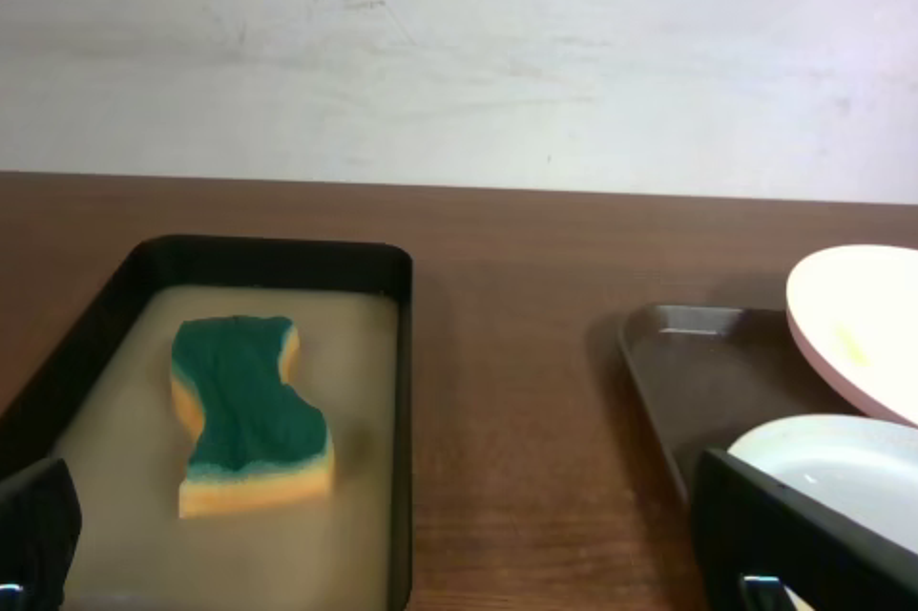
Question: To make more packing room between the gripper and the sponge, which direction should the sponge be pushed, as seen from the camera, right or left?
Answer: Left.

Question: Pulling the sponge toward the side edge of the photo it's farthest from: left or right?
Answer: Right.

